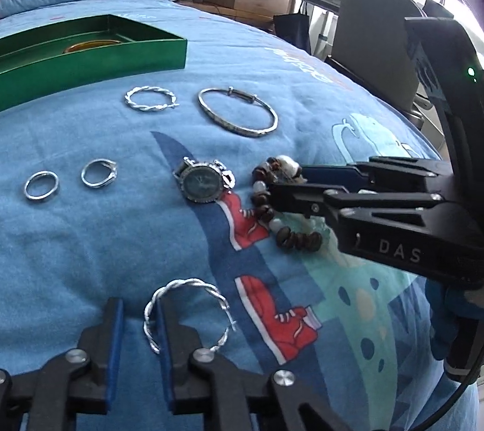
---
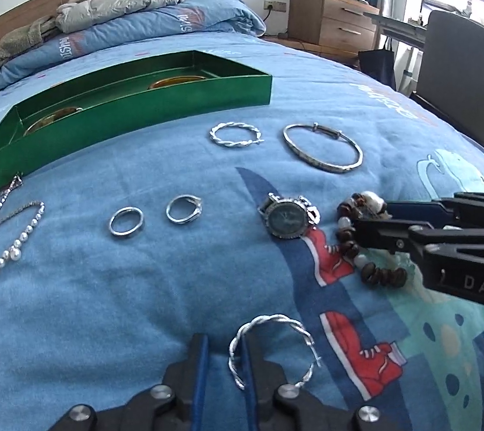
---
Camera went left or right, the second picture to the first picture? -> Right
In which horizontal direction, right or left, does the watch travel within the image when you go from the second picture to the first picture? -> Left
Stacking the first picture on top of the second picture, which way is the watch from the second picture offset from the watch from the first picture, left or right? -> Right
